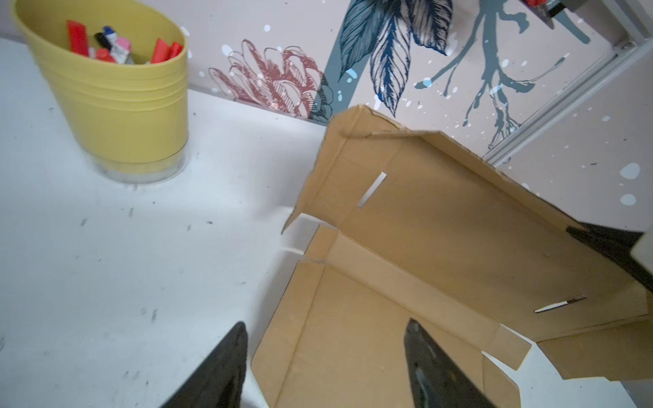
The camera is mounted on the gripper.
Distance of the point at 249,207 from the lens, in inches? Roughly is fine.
I'd say 13 inches.
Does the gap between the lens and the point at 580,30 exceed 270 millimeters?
yep
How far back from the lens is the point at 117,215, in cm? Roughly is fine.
Looks like 26 centimeters.
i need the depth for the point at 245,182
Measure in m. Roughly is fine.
The camera is 0.36 meters from the point at 245,182.
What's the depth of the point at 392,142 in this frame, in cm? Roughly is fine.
The camera is 22 centimeters from the point at 392,142.
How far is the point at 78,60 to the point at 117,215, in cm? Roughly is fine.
Roughly 16 centimeters.
